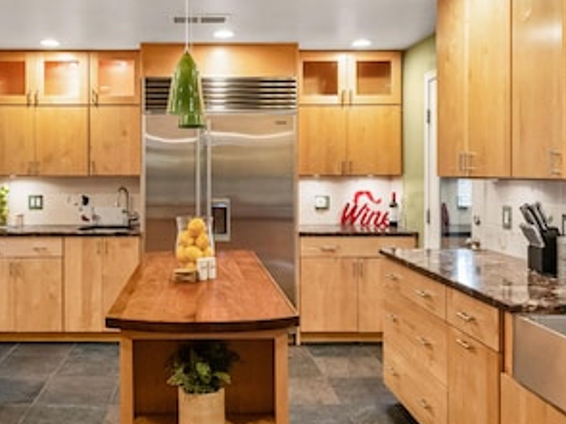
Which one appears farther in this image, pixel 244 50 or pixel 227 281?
pixel 244 50

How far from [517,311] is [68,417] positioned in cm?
250

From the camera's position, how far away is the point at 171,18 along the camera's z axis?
472cm

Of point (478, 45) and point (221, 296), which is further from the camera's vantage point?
point (478, 45)

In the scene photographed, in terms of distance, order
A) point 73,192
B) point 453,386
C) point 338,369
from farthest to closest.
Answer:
point 73,192 → point 338,369 → point 453,386

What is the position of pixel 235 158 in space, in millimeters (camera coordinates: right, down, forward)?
(-384, -415, 5583)

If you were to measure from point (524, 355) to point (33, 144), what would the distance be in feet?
14.7

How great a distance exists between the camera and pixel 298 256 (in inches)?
223

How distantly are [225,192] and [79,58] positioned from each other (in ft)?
5.45

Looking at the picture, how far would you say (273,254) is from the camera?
5649 mm

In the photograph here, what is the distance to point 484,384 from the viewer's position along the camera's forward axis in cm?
268

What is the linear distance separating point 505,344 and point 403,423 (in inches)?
59.5

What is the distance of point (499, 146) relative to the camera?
3.44m

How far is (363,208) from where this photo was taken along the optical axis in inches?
247

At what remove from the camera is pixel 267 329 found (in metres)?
2.06

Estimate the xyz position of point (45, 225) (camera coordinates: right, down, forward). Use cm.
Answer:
(-206, 11, 599)

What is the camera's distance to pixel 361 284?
5.70 m

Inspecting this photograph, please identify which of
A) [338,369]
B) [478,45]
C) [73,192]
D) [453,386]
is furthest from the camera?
[73,192]

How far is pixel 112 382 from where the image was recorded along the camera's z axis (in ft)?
14.6

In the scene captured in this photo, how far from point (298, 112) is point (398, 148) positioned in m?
0.90

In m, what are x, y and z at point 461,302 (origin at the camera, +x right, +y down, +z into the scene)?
(0.69, 0.36, 2.91)

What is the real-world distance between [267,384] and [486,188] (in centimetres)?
231

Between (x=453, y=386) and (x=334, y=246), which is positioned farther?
(x=334, y=246)
